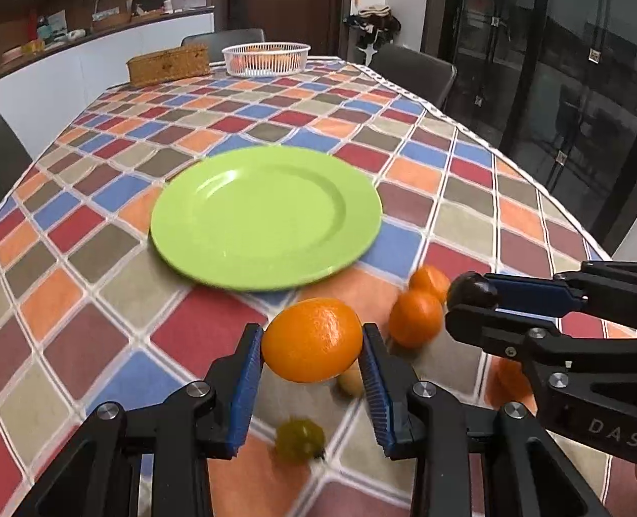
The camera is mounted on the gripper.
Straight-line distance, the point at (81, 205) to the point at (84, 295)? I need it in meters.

0.163

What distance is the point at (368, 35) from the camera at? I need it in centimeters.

170.0

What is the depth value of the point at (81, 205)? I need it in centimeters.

30.3

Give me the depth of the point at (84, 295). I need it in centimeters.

21.3

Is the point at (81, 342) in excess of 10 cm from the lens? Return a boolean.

true

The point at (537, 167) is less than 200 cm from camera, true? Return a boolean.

true

